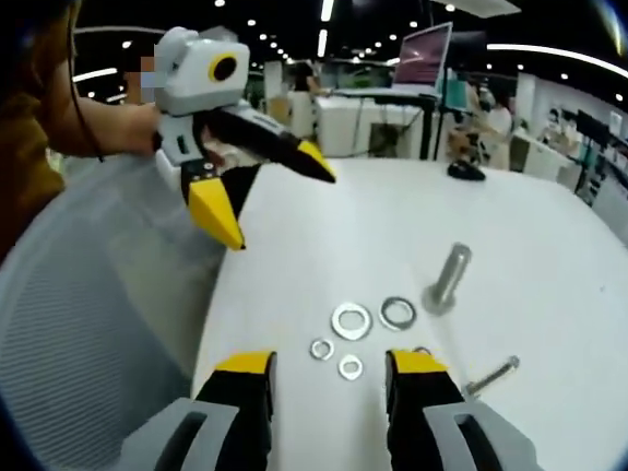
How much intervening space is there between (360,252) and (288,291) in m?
0.091

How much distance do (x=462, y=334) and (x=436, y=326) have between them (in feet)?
0.089

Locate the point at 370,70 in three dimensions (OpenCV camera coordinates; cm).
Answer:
(111.1, -339.4, 374.8)

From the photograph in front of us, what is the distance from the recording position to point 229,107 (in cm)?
19.0

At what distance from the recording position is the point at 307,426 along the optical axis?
0.114 metres

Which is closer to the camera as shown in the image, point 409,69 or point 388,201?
point 388,201

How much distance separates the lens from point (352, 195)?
36.5 cm

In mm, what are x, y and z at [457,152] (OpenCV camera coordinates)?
(1373, -833, 1837)

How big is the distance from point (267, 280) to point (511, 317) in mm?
258

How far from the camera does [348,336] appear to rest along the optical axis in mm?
170

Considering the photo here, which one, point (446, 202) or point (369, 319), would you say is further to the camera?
point (446, 202)

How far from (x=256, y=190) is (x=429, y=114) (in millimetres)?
668

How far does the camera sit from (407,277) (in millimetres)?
218

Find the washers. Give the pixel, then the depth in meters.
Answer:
(350, 321), 0.182 meters

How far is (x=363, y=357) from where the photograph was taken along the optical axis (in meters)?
0.154

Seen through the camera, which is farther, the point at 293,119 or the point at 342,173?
the point at 293,119

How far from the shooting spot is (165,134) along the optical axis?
0.446 ft

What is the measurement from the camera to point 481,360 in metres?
0.134
